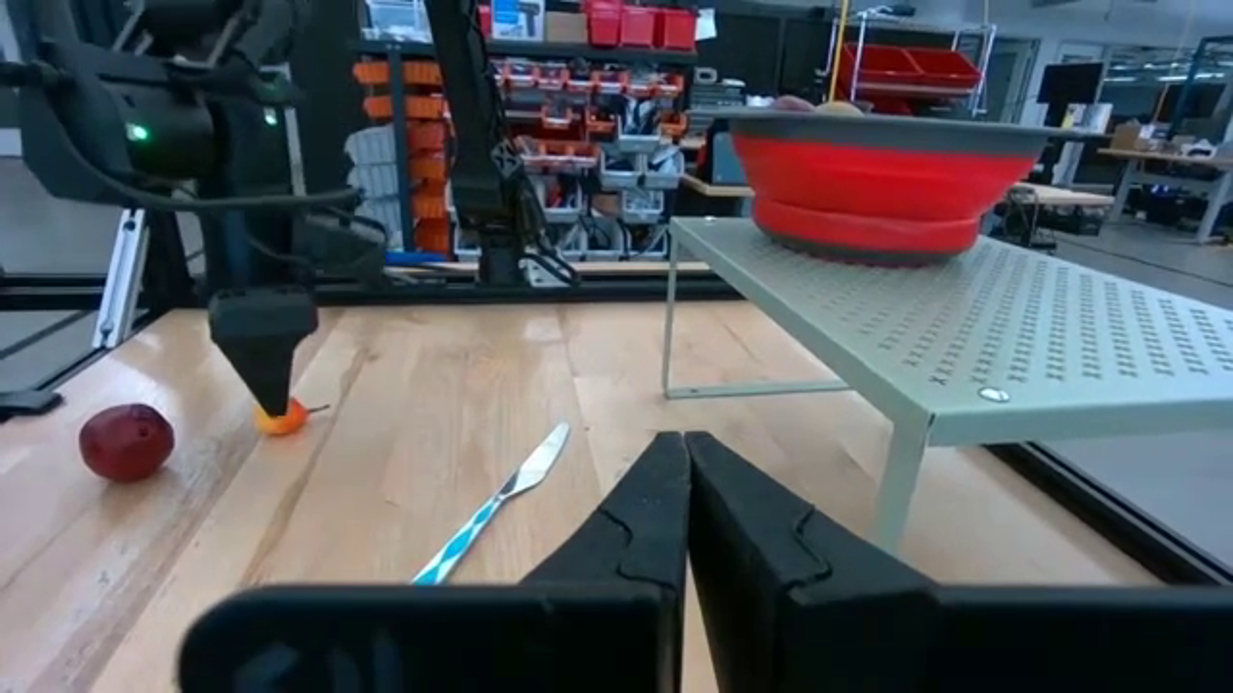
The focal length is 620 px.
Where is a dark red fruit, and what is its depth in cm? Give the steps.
Location: (126, 439)
Opposite edges: (98, 414), (155, 471)
Span in pixels = √((155 - 98)² + (471 - 414)²) = 81 px
Real span ≈ 4.8 cm
Distance from the camera = focal length · real span / span in pixels = 620 · 4.8 / 81 = 36.7 cm
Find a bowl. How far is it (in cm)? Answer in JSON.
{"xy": [875, 185], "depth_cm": 33.0}
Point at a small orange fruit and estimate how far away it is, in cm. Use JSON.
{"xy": [284, 424], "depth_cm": 44.5}
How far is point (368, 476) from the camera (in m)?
0.406
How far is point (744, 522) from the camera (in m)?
0.070
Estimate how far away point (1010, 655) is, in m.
0.034
